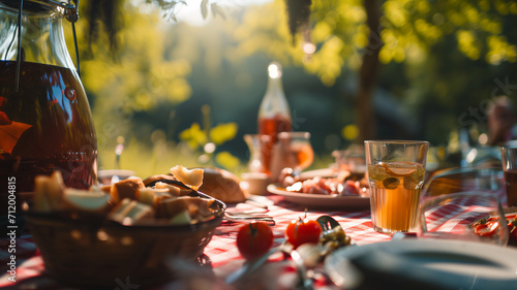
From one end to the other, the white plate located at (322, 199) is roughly 192 mm.
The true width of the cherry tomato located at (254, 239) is 45 mm.
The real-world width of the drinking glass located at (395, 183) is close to 84 mm.
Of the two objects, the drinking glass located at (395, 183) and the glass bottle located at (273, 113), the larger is the glass bottle.
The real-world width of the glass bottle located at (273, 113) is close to 88 mm.
